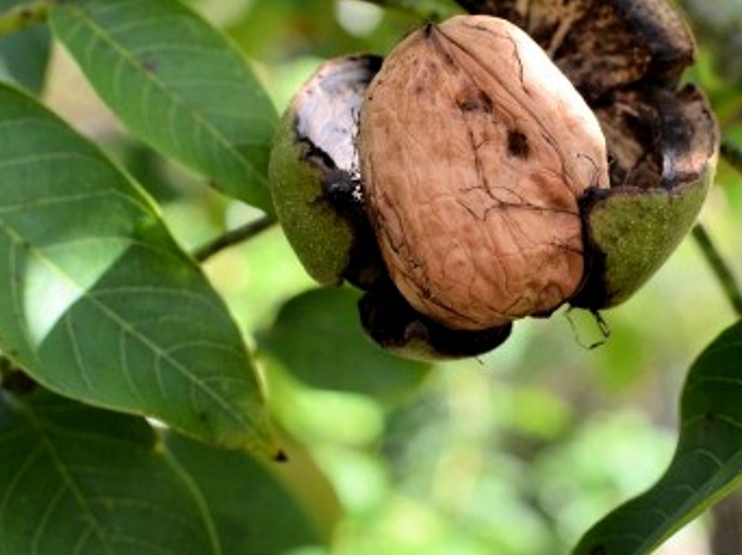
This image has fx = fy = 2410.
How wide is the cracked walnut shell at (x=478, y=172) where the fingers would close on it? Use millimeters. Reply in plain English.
Measured across, the cracked walnut shell at (x=478, y=172) comes to 29 millimeters.
